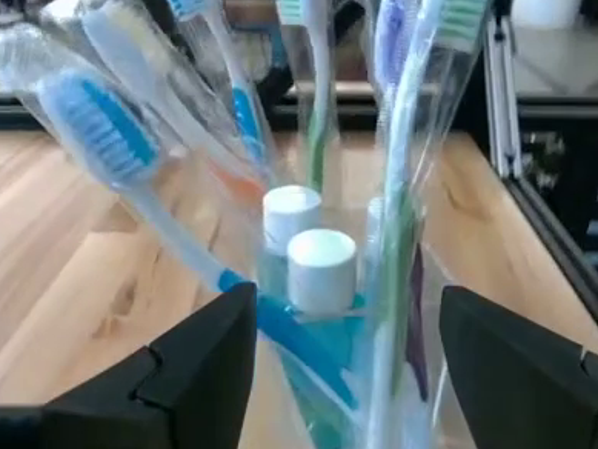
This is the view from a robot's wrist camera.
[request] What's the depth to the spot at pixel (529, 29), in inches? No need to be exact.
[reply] That's 185 inches.
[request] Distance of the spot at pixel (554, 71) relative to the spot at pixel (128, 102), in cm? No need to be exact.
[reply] I'd say 411 centimeters.
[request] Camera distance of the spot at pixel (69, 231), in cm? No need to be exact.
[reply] Estimated at 36 centimeters.
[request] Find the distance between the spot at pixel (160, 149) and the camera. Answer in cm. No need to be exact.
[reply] It's roughly 13 centimeters from the lens.
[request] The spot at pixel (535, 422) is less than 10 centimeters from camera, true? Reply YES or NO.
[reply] YES.
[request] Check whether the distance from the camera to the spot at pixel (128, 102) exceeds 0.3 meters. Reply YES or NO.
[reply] NO.
